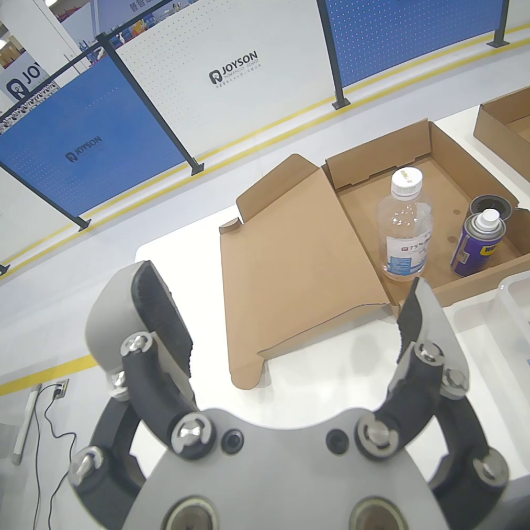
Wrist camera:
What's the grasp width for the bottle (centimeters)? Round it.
approx. 6 centimeters

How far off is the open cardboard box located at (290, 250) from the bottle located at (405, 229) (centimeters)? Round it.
approx. 20 centimeters

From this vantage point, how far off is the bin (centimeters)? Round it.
approx. 23 centimeters

